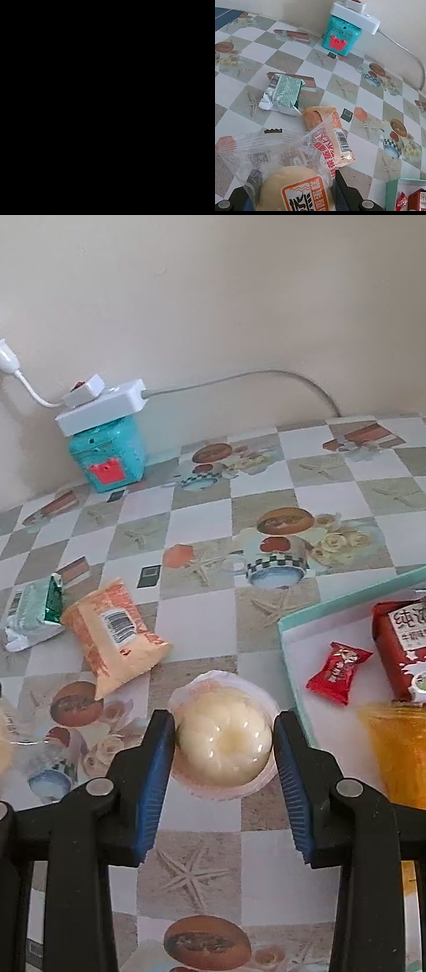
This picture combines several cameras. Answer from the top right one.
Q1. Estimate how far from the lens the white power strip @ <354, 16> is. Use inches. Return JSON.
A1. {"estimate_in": 12.9}

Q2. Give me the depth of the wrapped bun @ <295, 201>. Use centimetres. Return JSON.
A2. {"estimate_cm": 8.1}

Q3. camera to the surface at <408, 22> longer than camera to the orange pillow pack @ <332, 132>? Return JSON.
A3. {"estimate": true}

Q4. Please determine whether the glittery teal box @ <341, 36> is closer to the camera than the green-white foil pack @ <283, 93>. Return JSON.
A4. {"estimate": false}

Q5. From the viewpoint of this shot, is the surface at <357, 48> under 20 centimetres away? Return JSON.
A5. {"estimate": false}

